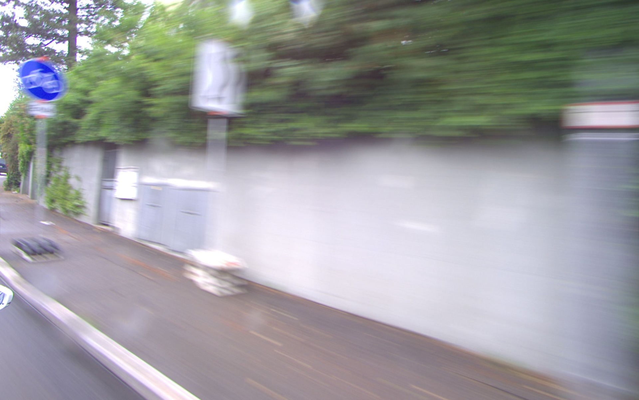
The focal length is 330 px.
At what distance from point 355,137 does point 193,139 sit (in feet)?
10.3

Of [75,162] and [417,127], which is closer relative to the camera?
[417,127]

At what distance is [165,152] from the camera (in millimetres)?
6906

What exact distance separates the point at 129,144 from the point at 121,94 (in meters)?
1.19

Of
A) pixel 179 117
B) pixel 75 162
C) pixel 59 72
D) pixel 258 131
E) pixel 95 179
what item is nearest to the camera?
pixel 258 131

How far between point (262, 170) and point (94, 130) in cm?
576

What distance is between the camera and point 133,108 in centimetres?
666

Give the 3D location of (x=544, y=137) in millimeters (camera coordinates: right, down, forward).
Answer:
(2179, -667, 3201)

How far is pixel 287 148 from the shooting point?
4992 millimetres

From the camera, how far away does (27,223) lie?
27.3 feet

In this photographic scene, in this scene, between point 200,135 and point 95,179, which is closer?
point 200,135

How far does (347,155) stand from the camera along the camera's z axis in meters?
4.41

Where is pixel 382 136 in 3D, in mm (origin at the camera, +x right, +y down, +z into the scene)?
(773, -875, 4127)

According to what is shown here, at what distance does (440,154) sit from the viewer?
3745 mm

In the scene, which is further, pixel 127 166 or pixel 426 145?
pixel 127 166

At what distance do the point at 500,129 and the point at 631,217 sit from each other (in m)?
1.29

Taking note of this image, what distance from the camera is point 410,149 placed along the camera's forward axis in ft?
13.0

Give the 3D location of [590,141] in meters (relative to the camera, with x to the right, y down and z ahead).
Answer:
(2.49, -0.60, 3.04)

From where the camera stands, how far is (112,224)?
26.7ft

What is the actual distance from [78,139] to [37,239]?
3.41 m

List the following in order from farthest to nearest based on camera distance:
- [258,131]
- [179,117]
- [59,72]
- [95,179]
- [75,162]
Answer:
[75,162] → [95,179] → [179,117] → [59,72] → [258,131]

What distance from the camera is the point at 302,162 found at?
15.8 feet

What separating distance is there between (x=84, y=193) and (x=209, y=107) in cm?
702
